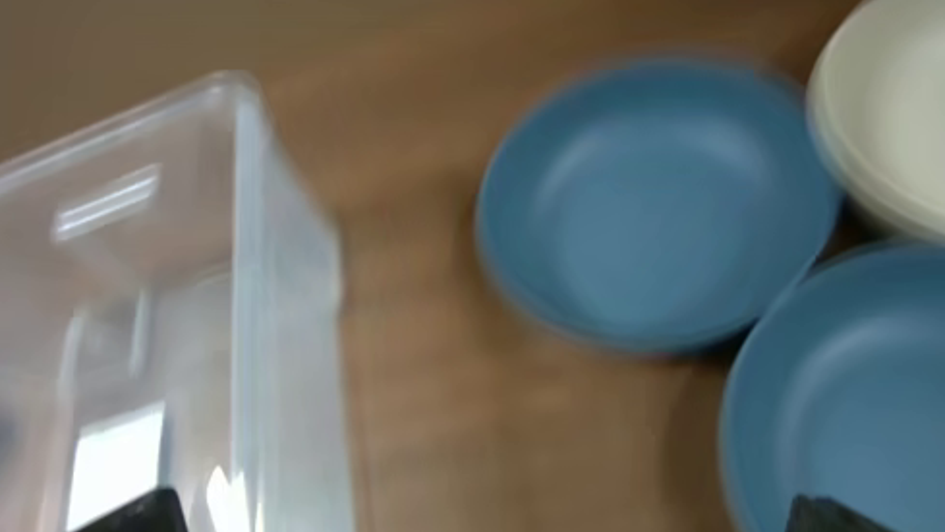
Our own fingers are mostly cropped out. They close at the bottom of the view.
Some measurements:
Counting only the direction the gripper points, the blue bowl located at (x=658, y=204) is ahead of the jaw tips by 30.8 centimetres.
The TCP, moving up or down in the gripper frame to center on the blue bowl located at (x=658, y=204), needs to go 4.2 centimetres down.
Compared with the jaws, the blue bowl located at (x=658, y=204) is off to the right.
